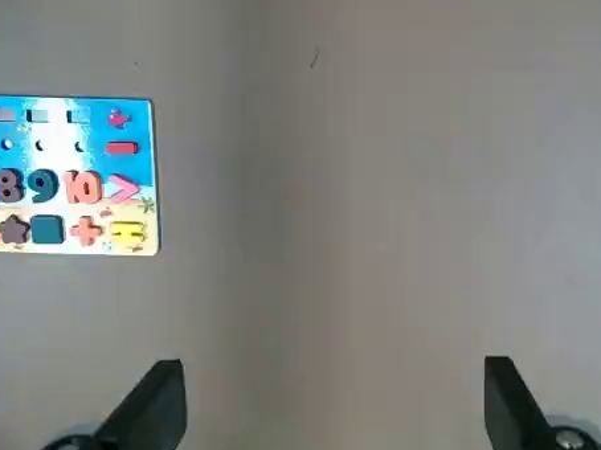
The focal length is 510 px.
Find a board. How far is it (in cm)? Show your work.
Location: (49, 175)
Edge pixels: (48, 252), (52, 97)
Size in pixels = sqrt((52 - 48)^2 + (252 - 97)^2) = 155 px
Actual size: about 17.8 cm
Distance = focal length * actual size / size in pixels = 510 * 17.8 / 155 = 58.6 cm
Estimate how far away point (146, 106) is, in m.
0.560
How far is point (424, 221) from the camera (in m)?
0.577
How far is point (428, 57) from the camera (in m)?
0.547
